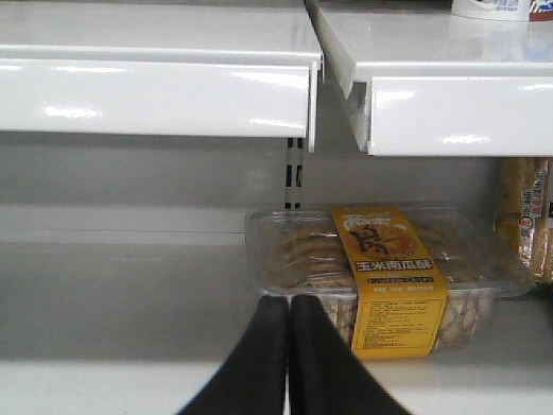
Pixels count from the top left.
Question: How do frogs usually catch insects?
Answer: They usually flick out a sticky tongue to grab them.

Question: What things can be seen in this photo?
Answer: There are white metal shelves, a clear plastic box of food with a printed band, part of another package at the right, part of a white item at the top right, and dark gripper fingers at the bottom.

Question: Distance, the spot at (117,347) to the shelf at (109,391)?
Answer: 53 millimetres.

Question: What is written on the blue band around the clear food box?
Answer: The band is orange and yellow, not blue; it has Chinese characters on it.

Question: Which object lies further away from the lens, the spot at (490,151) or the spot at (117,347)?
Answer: The spot at (117,347).

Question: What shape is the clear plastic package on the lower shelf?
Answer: It is a roughly rectangular box with slanted sides.

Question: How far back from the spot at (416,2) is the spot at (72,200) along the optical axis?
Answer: 225 millimetres.

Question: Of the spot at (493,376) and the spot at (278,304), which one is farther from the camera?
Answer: The spot at (493,376).

